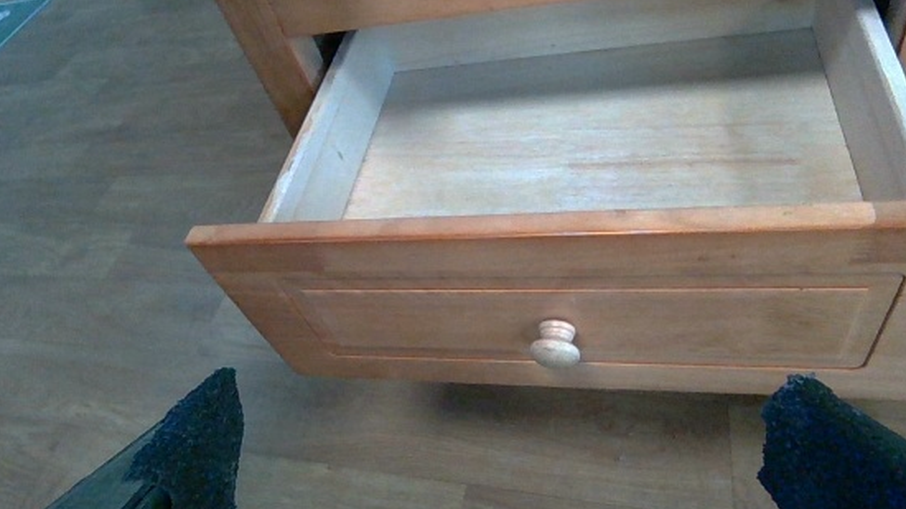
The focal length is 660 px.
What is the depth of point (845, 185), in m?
0.38
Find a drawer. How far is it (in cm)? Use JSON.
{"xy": [692, 177], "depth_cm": 41.1}
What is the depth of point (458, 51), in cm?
53.4
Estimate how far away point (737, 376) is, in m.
0.34
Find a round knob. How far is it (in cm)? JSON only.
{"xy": [552, 351], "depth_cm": 31.4}
